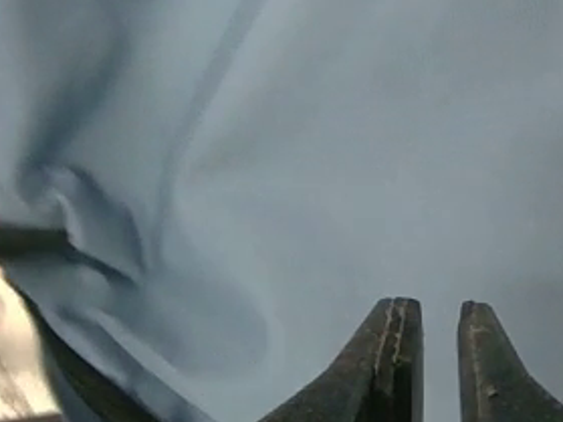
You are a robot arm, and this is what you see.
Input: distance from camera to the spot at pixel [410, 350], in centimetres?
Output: 12.5 cm
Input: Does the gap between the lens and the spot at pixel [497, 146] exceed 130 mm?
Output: yes
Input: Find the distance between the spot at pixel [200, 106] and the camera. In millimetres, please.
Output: 242 mm
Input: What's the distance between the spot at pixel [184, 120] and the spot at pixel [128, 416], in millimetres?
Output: 87 mm
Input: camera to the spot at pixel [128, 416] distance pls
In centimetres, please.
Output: 26.6 cm
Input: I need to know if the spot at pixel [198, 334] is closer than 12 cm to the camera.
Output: no
